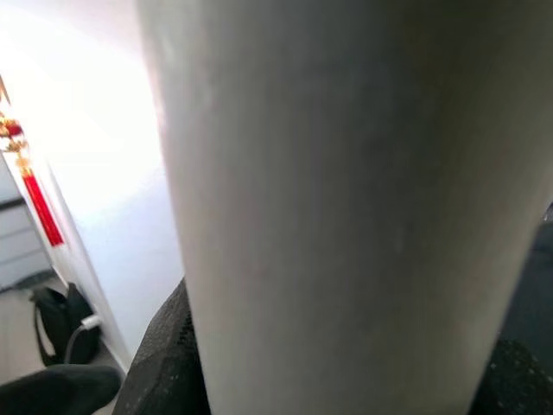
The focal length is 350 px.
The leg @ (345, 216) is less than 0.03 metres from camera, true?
No
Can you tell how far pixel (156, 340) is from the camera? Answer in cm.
Depth: 6.4 centimetres.
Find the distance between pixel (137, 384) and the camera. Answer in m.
Pixel (137, 384) sits about 0.058 metres away.
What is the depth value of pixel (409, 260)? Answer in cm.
The camera is 4.9 centimetres from pixel (409, 260).
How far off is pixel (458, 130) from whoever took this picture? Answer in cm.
It's roughly 4.2 centimetres from the lens.
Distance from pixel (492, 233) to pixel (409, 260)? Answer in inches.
It comes to 0.5 inches.
